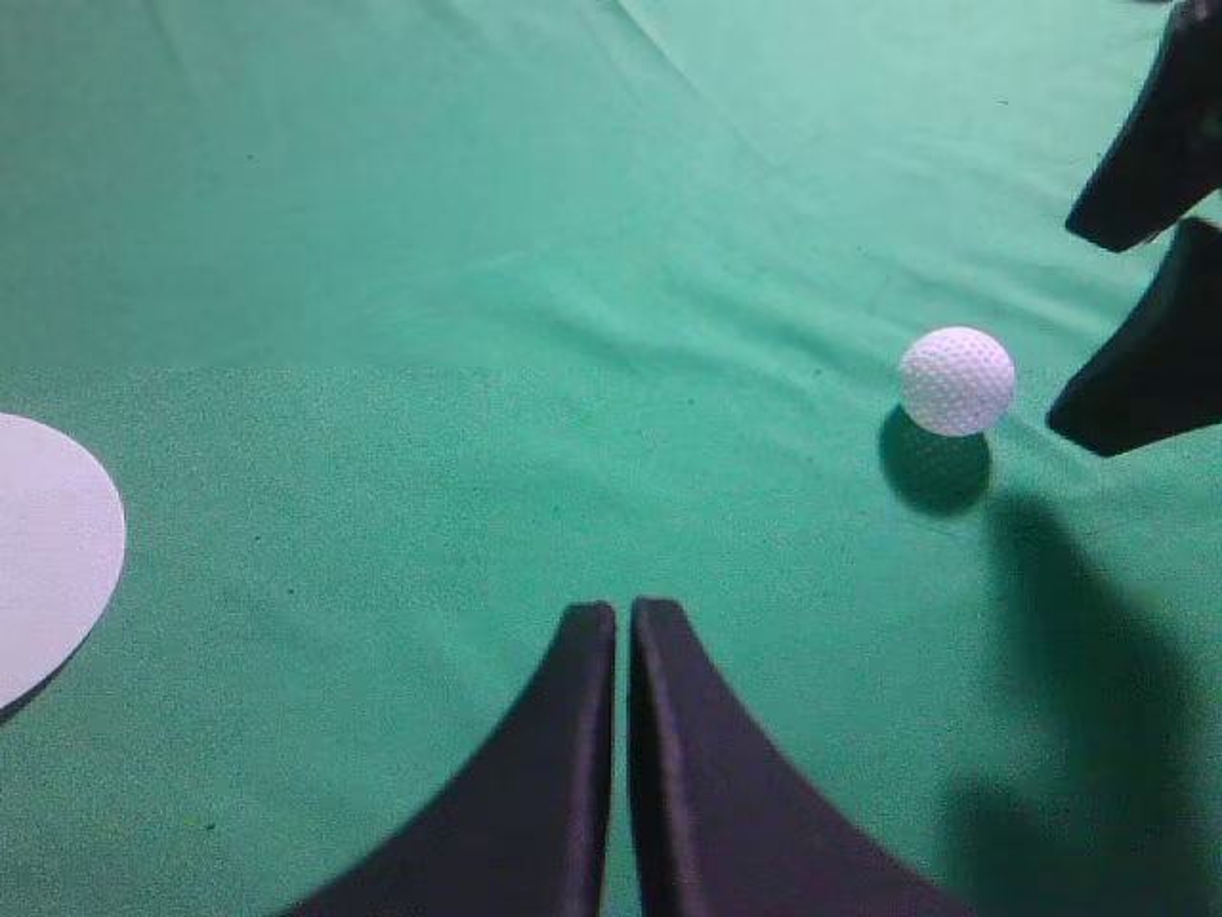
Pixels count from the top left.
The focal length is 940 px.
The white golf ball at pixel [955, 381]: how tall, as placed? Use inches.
1.5 inches
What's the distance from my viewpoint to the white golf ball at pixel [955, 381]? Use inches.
12.6 inches
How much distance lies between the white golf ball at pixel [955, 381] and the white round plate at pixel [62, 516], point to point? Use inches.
11.8 inches
